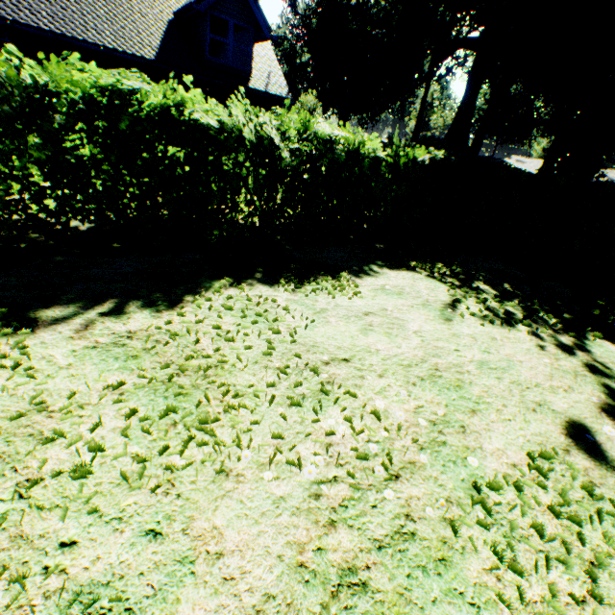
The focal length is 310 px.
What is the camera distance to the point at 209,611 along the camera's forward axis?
4.98 feet

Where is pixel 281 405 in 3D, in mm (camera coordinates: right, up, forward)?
(-233, -870, 2717)

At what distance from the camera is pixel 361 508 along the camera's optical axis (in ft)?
6.70

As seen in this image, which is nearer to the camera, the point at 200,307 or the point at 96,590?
the point at 96,590

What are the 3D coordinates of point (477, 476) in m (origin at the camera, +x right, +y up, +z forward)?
(1.34, -1.33, 2.43)

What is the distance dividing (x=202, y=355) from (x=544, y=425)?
3490 millimetres

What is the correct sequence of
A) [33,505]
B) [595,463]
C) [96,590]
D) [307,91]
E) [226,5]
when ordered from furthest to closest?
[307,91] → [226,5] → [595,463] → [33,505] → [96,590]

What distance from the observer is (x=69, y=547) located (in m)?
1.74

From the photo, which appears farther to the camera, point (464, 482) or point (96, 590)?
point (464, 482)

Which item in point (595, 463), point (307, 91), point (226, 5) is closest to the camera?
point (595, 463)

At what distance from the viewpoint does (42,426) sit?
230cm

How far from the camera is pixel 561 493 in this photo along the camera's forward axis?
2.44 metres

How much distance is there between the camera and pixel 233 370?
120 inches

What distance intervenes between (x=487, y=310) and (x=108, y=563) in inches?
223

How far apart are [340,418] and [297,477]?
2.07 feet

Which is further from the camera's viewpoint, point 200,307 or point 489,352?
point 489,352

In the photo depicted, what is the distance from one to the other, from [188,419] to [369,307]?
2.93 metres

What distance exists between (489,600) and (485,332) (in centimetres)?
346

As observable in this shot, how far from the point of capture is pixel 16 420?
90.4 inches

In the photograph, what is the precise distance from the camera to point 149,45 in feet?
37.2

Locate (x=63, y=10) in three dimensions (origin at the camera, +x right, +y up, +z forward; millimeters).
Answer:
(-7953, 9710, 10039)

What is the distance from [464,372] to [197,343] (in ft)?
9.87

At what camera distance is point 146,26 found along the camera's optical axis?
38.2 ft
